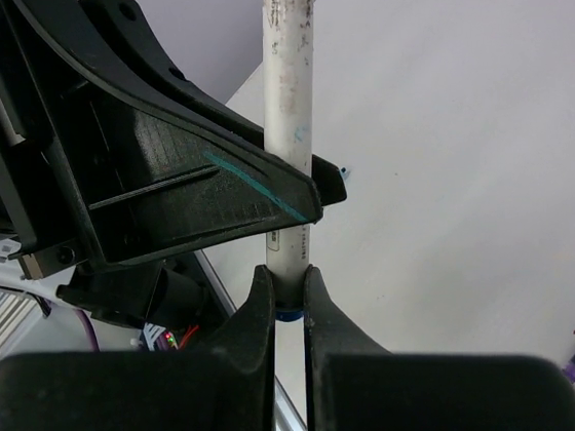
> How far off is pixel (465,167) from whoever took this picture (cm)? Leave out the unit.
36.0
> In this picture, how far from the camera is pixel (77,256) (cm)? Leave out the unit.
14.1
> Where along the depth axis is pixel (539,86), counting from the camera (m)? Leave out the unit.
0.352
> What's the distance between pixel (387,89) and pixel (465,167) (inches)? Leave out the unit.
5.8
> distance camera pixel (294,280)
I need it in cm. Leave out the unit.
13.4
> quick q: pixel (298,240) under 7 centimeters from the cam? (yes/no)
no
